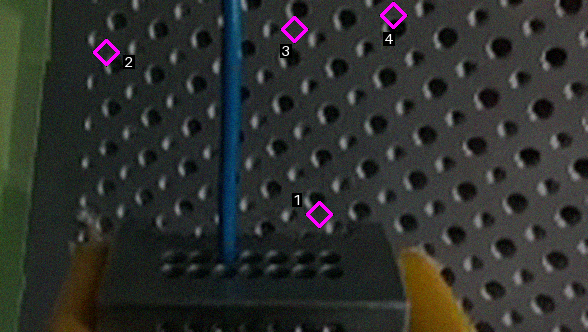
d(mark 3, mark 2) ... 0.088 meters.
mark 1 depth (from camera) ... 0.376 meters.
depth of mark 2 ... 0.377 meters.
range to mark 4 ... 0.338 meters.
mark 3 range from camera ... 0.351 meters.
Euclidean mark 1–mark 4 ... 0.093 meters.
